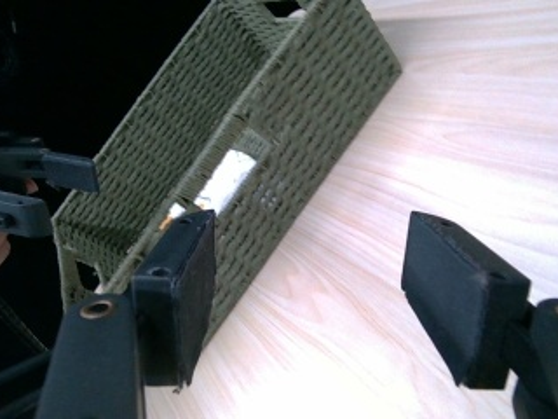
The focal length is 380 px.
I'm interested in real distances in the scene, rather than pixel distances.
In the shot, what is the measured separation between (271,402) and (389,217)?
0.574 ft

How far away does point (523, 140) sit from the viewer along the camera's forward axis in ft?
0.89

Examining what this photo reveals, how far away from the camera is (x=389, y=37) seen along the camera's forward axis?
0.43m

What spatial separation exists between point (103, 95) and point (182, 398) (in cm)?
88.8

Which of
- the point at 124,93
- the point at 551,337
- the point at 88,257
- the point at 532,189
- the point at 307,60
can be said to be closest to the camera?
the point at 551,337

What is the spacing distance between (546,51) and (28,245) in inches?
46.17

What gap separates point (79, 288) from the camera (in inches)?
14.85

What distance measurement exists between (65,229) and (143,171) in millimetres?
127

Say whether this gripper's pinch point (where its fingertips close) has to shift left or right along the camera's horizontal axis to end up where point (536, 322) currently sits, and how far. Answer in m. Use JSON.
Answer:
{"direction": "right", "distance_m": 0.038}

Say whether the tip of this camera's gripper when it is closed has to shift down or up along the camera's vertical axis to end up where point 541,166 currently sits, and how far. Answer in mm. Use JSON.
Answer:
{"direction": "up", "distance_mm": 35}

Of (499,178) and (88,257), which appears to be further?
(88,257)

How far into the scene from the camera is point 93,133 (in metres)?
1.03

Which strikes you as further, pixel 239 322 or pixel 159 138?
pixel 159 138

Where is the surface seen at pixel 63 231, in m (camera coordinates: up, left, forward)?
(-0.028, 0.277, 0.481)

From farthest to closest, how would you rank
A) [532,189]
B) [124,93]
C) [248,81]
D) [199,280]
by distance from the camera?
[124,93]
[248,81]
[532,189]
[199,280]

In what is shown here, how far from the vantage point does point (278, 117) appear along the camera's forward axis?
33.1 centimetres

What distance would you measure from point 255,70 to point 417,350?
0.46 metres

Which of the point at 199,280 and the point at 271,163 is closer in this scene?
the point at 199,280

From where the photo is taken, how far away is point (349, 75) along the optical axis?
1.163ft

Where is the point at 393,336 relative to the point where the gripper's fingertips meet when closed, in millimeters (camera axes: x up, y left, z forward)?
(-81, -72, 150)

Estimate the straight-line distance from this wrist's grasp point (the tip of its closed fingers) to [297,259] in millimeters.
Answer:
244

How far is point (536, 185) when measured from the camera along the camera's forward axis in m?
0.25

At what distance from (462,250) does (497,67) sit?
30.4 centimetres

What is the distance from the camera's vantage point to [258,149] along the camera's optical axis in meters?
0.48

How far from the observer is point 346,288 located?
305 mm

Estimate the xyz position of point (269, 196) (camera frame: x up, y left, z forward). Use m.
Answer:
(0.012, 0.009, 0.354)

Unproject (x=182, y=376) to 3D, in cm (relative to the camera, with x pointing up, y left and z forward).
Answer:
(-3.3, 1.9, 7.4)
